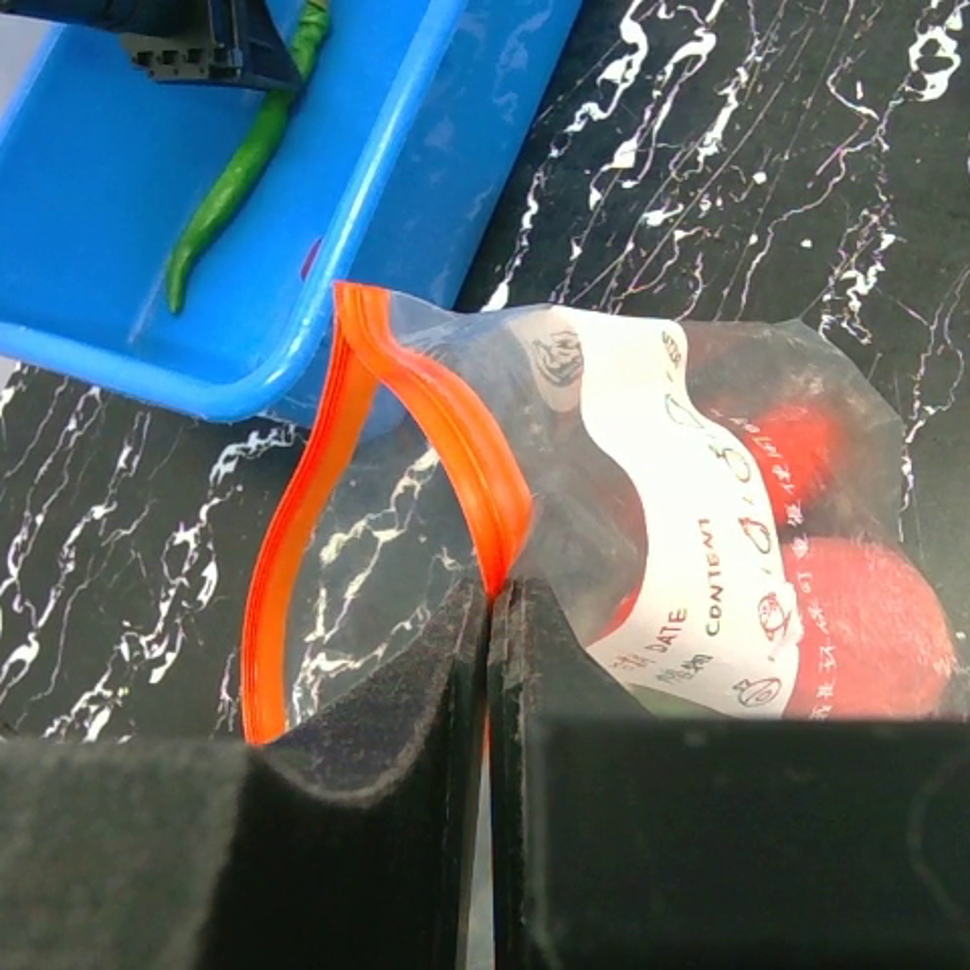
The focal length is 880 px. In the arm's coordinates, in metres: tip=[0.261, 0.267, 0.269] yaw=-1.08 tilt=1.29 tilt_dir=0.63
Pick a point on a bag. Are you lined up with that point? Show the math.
Bag: pixel (663, 453)
Where the gripper would land if lowered straight down: (772, 735)
Offset right in the picture ~ 0.023 m (as if seen from straight overhead; perspective puts the point's pixel left of the landing spot)
Offset up in the picture ~ 0.034 m
Picture right, in the arm's axes = (cos(yaw), sin(yaw)) = (cos(-1.08), sin(-1.08)) = (0.471, -0.882)
Picture up, in the arm's axes = (-sin(yaw), cos(yaw)) = (0.882, 0.471)
Move = offset right * picture right + offset up * picture up = 0.023 * (0.471, -0.882) + 0.034 * (0.882, 0.471) = (0.041, -0.004) m
Target = tip + move = (0.261, 0.267) + (0.041, -0.004) = (0.302, 0.263) m
Length of the move = sqrt(0.041**2 + (-0.004)**2) = 0.041 m
Lined up (within 0.02 m)? 0.041 >= 0.02, so no
